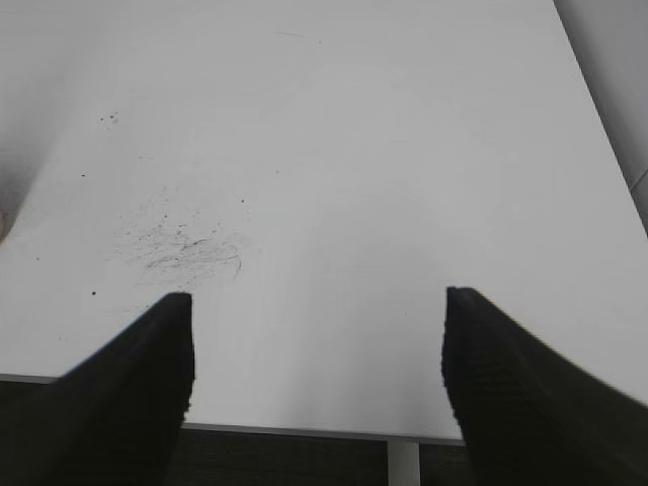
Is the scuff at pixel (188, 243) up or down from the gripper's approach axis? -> Down.
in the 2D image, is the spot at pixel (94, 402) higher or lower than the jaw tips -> Lower.
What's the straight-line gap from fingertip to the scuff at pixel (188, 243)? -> 30.2 cm.
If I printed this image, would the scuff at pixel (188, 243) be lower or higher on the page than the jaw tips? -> Higher.
